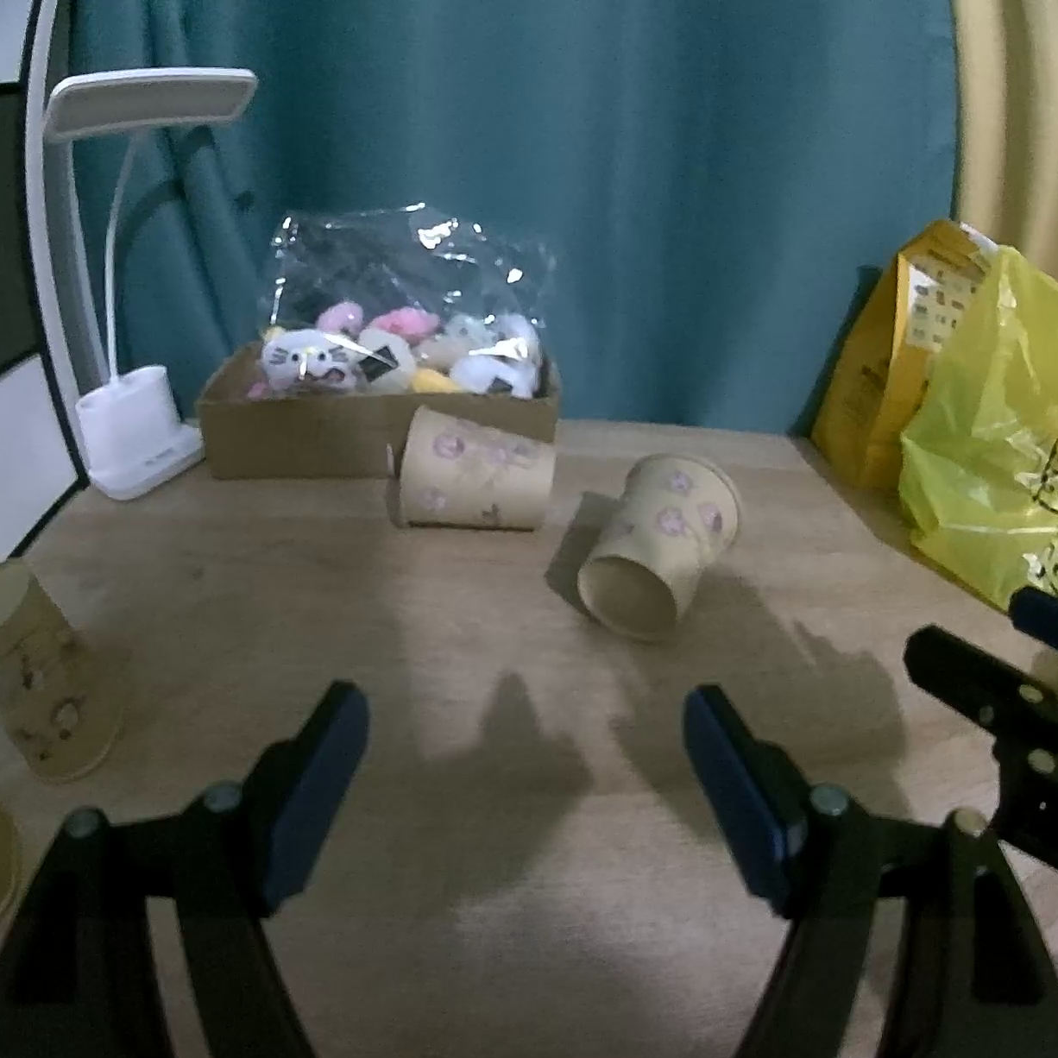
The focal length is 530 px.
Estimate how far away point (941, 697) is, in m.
0.110
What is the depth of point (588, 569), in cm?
25.0
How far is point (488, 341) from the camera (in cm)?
36.0
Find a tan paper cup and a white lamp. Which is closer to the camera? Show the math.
Tan paper cup: pixel (463, 473), depth ~ 28.4 cm
White lamp: pixel (137, 442), depth ~ 34.1 cm
Depths: 28.4 < 34.1
Answer: tan paper cup
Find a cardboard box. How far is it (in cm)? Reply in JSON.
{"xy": [319, 434], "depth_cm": 33.0}
